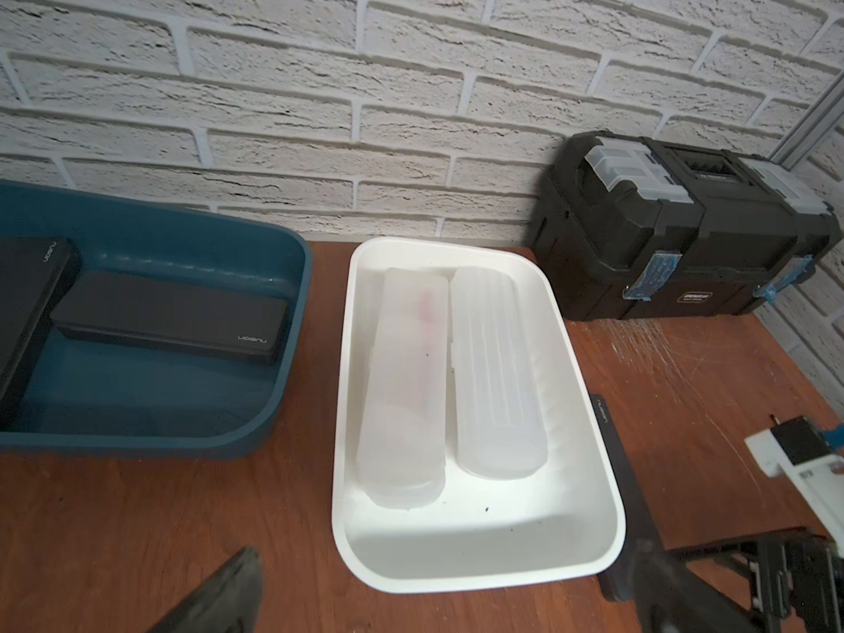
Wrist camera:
1. side-to-side offset of the white storage box at (x=478, y=576) from fingertips
No need to be exact. Use a full sentence.
Measured left/right from the fingertips, the white storage box at (x=478, y=576) sits 21 millimeters to the right.
2. In the direction the gripper is pointing, how far off is the white storage box at (x=478, y=576)? No need to be exact. Use a full sentence.
In the pointing direction, the distance still to close between the jaws and the white storage box at (x=478, y=576) is 109 millimeters.
